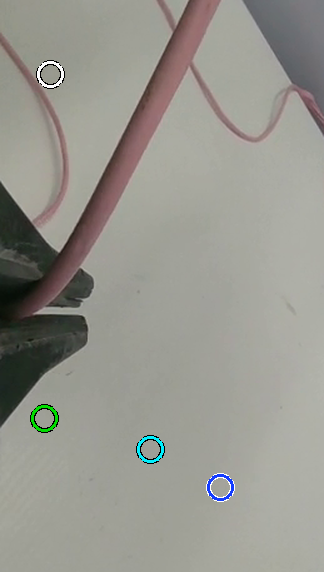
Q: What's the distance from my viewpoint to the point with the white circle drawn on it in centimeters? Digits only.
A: 40.9
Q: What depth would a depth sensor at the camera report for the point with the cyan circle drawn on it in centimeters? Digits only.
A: 36.7
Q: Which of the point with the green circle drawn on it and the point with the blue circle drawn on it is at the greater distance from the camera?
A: point with the blue circle drawn on it
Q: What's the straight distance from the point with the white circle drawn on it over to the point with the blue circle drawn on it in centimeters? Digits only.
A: 33.5
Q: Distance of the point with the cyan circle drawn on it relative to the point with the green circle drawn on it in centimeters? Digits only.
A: 8.5
